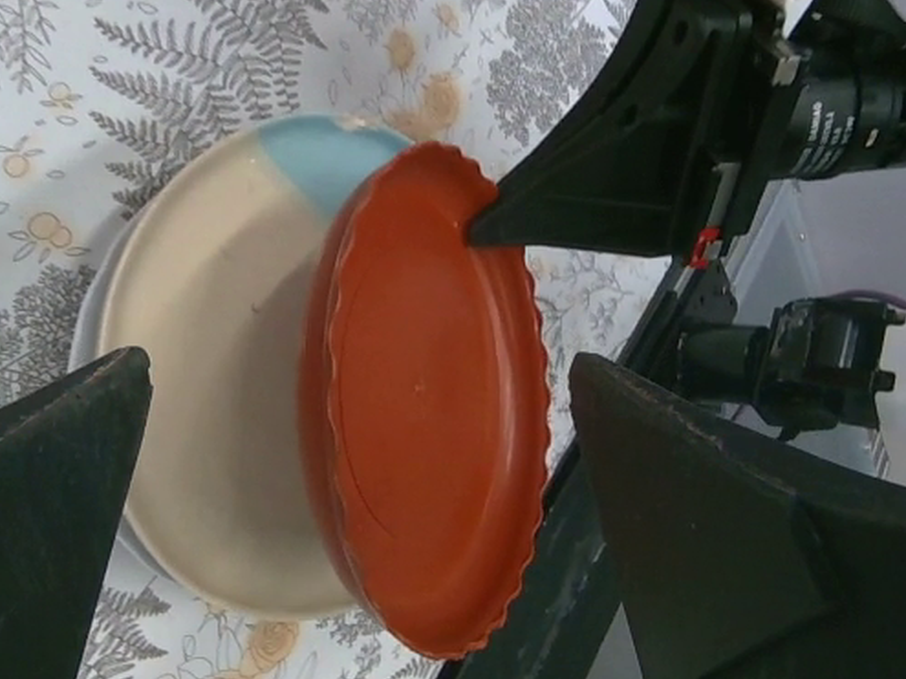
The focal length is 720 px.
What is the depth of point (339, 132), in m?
0.303
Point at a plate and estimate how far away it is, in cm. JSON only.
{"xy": [215, 268], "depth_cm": 26.7}
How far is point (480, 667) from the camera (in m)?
0.428
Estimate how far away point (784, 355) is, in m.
0.490
